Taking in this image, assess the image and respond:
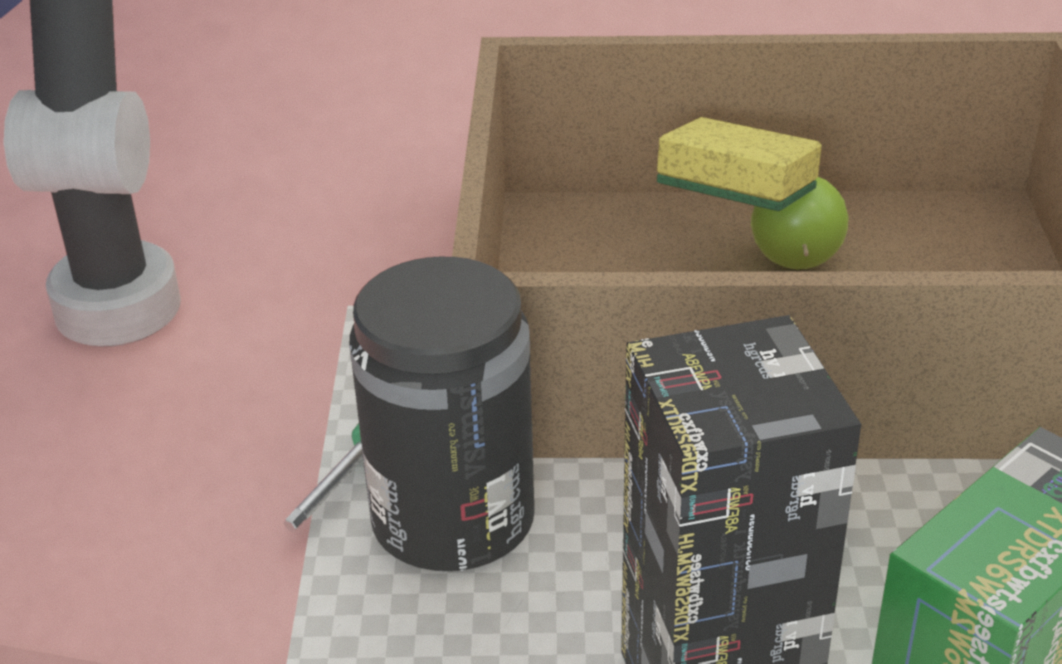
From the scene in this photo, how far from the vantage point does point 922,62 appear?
1011 mm

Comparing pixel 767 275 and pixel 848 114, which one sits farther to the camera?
pixel 848 114

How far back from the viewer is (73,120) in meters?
0.872

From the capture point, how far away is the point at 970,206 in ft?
3.455

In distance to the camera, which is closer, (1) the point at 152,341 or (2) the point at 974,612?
(2) the point at 974,612

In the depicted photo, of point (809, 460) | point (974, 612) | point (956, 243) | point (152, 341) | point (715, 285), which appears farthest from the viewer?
point (956, 243)

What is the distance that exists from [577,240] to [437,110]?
226 mm

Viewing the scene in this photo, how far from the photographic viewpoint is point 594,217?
1.053 meters

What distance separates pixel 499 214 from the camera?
101.3 cm

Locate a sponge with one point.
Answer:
(738,163)

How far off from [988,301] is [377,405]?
323 millimetres

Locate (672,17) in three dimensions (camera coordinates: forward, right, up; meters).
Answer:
(1.322, 0.126, 0.279)

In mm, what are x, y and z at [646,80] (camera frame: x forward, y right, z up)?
(1026, 80, 174)

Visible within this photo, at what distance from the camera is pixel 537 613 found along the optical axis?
2.486 ft

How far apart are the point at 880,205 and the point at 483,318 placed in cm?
44.5

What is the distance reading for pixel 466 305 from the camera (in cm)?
72.3

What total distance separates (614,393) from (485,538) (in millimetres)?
115

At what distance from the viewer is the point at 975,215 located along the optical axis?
104.3cm

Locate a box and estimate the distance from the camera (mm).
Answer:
(733, 497), 582 mm
